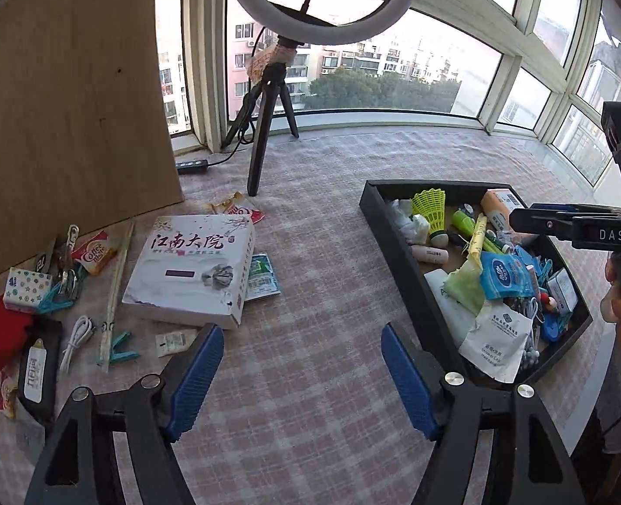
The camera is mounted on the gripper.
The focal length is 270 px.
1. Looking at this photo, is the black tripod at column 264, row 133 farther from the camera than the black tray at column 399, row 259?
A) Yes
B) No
A
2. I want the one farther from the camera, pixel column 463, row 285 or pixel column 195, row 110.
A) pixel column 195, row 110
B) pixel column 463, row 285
A
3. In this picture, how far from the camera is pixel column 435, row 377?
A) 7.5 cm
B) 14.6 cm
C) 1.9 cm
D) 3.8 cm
A
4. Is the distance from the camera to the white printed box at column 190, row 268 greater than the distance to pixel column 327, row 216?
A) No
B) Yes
A
